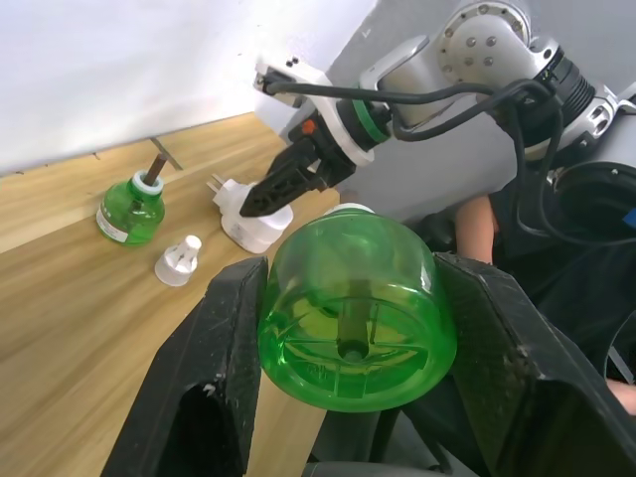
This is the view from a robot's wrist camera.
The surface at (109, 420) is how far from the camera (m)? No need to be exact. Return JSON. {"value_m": 0.23}
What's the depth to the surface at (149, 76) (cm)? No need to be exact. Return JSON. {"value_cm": 33}
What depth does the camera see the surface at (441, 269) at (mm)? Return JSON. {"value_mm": 93}
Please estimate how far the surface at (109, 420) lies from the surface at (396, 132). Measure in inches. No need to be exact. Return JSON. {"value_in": 10}
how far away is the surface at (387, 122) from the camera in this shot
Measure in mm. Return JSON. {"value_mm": 284}
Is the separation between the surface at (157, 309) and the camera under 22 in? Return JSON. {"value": true}
